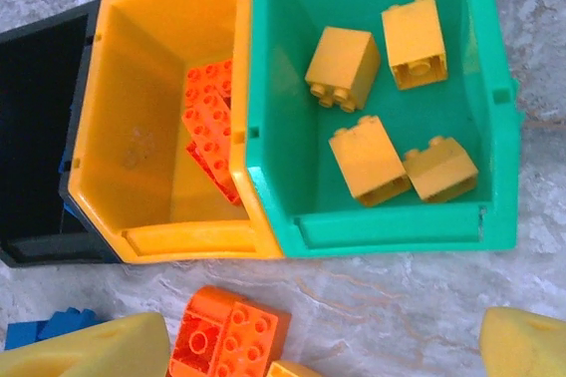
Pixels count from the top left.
in the frame, does the blue brick at pixel 21,333 sit left or right of the yellow brick at pixel 346,61? Answer in JSON.
Answer:
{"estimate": "left"}
For moving the blue brick at pixel 21,333 to the yellow brick at pixel 346,61, state the direction in the image: up or down. Answer in JSON.
Answer:
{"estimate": "up"}
left or right: which way does the orange bin at pixel 138,186 go to reach the blue brick at pixel 21,333? Answer in JSON.
Answer:
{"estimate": "left"}
